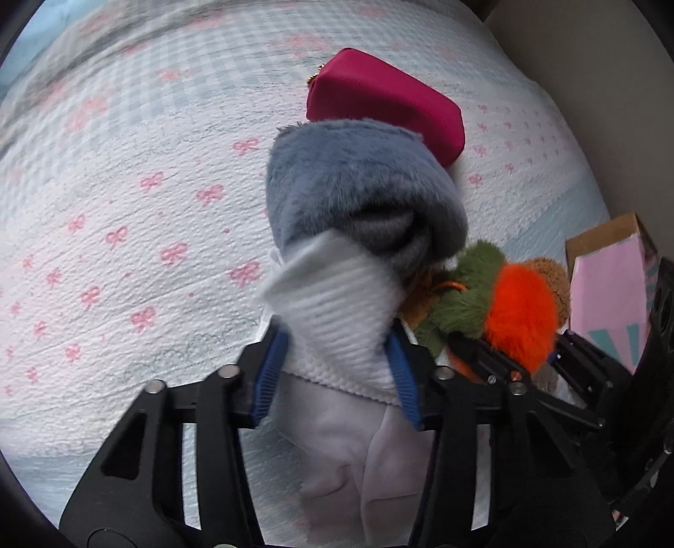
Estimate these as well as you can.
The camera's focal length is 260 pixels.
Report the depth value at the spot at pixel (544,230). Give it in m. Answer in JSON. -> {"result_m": 0.222}
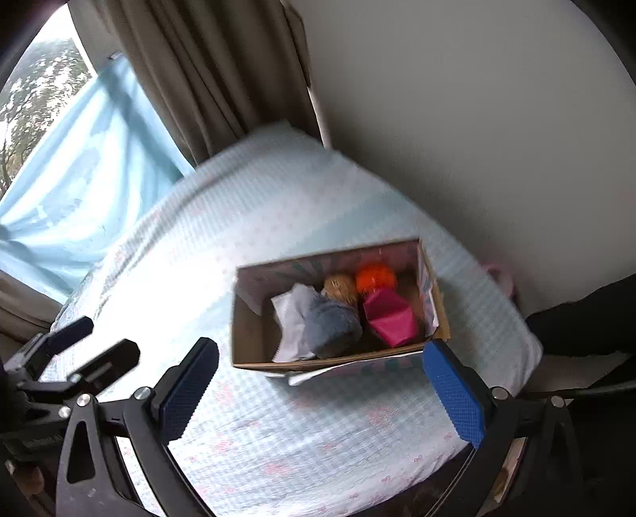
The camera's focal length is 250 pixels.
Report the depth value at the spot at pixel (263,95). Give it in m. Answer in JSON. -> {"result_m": 0.754}
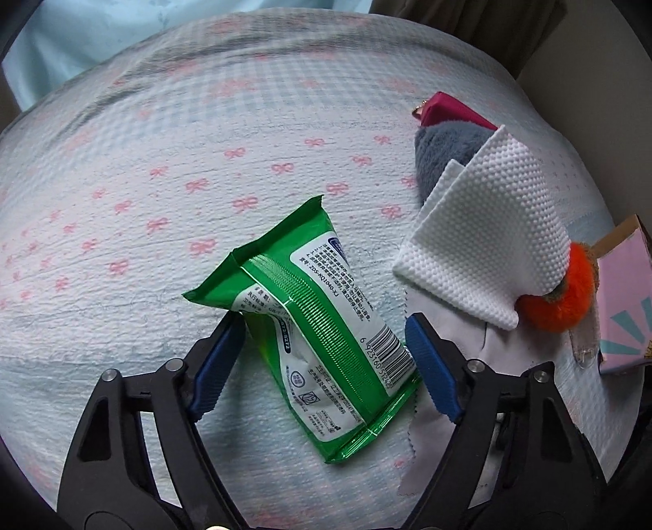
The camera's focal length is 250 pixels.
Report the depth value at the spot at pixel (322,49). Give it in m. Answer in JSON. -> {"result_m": 0.267}
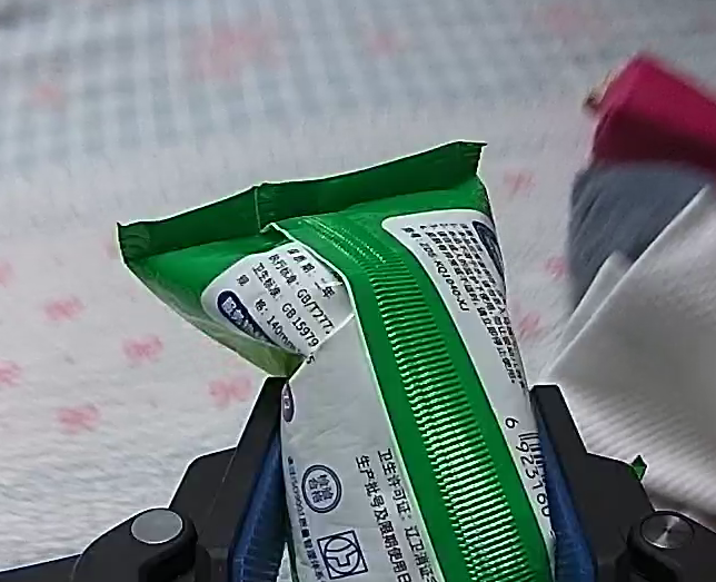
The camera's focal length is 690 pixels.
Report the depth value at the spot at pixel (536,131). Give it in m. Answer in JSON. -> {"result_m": 0.361}
